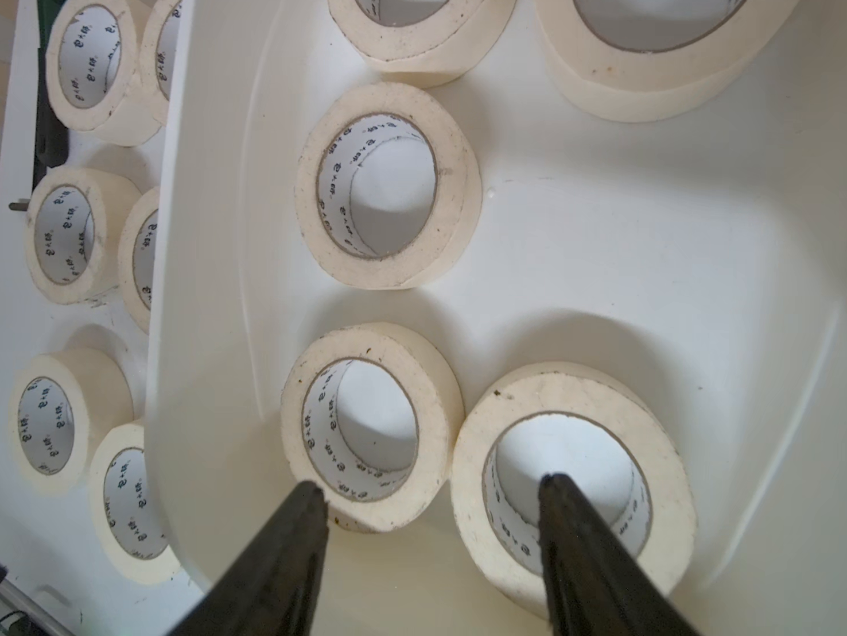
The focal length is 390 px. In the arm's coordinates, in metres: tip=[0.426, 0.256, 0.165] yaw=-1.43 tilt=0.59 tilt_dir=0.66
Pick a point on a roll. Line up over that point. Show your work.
Roll: pixel (380, 112)
Going straight down, the gripper lands at: (494, 396)
Offset right in the image ≈ -0.066 m
Offset up in the image ≈ 0.151 m
Image right, in the arm's axes = (cos(yaw), sin(yaw)) = (cos(-1.43), sin(-1.43)) = (0.140, -0.990)
Image up, in the arm's axes = (-sin(yaw), cos(yaw)) = (0.990, 0.140)
Move = offset right × image right + offset up × image up = -0.066 × (0.140, -0.990) + 0.151 × (0.990, 0.140) = (0.140, 0.086) m
New position = tip + move = (0.426, 0.256) + (0.140, 0.086) = (0.566, 0.342) m
Length of the move = √(0.140² + 0.086²) = 0.164 m
Lined up before the move (within 0.02 m)? 0.164 ≥ 0.02, so no
